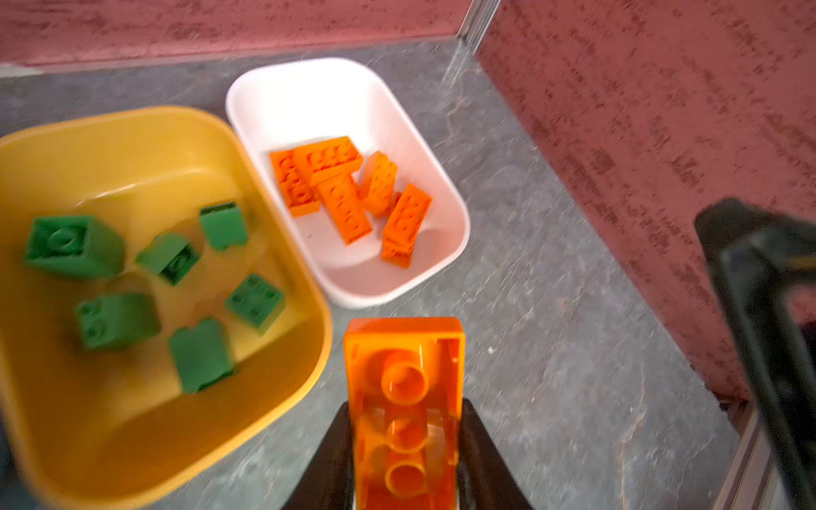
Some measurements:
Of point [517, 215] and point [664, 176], point [517, 215] is lower.
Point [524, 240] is 0 mm above the counter.
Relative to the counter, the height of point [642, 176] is 60 mm.
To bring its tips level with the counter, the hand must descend 184 mm.
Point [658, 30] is 168 mm above the counter.
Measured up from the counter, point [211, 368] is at 36 mm.
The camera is 286 mm above the counter.
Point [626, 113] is 92 mm above the counter.
